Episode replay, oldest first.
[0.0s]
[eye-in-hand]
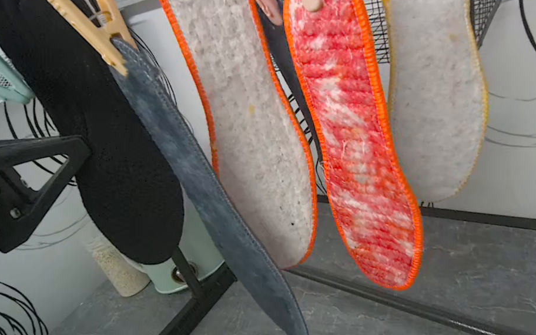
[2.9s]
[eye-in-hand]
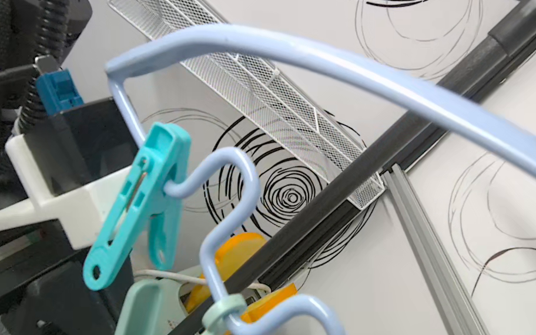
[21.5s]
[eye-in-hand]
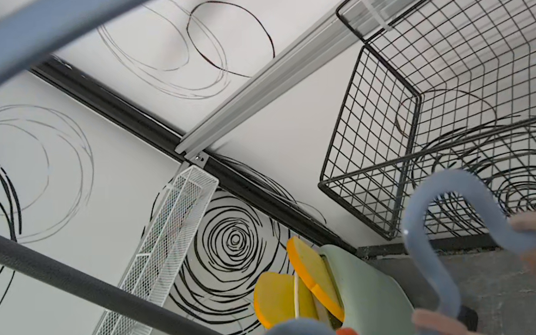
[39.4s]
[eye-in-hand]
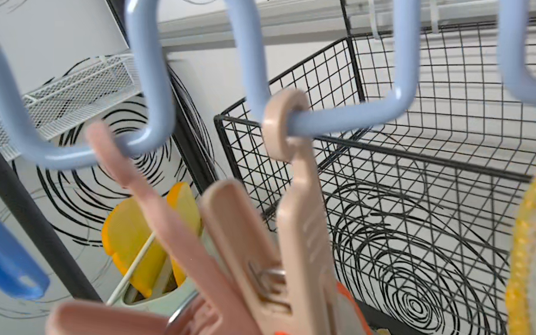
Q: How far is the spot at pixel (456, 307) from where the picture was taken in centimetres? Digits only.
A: 46.7
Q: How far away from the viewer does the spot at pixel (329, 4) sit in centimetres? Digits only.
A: 33.4
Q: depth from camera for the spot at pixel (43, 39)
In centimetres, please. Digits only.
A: 62.5
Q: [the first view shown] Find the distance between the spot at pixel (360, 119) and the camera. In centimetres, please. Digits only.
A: 25.4
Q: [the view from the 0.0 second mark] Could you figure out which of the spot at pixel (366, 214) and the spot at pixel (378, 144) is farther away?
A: spot at pixel (366, 214)
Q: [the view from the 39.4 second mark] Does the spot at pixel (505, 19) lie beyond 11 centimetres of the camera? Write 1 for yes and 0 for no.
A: 0
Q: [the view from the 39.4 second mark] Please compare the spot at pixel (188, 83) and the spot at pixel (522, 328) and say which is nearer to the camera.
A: spot at pixel (522, 328)
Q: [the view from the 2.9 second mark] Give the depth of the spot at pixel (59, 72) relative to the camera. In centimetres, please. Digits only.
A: 15.8
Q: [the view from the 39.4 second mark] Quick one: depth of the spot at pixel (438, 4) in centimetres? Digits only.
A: 26.5
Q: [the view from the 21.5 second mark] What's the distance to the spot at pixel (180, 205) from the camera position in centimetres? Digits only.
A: 66.9
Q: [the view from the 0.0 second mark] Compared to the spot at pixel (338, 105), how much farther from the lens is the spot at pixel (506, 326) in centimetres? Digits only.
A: 14.3
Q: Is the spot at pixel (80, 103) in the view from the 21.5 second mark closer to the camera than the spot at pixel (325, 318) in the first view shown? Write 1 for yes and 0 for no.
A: 0
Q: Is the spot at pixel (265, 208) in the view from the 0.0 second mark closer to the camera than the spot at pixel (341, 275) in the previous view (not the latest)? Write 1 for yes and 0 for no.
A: 1
